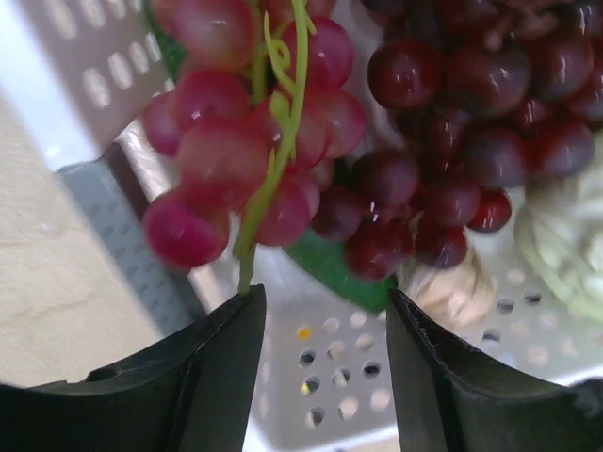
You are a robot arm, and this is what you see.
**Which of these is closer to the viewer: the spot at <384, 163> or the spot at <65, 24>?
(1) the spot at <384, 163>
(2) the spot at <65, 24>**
(2) the spot at <65, 24>

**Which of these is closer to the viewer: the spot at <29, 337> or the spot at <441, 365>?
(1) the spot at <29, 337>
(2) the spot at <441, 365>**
(2) the spot at <441, 365>

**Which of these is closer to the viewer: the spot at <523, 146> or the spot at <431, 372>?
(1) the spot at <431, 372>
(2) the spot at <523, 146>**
(1) the spot at <431, 372>

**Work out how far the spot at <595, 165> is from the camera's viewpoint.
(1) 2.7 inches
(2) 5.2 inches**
(2) 5.2 inches

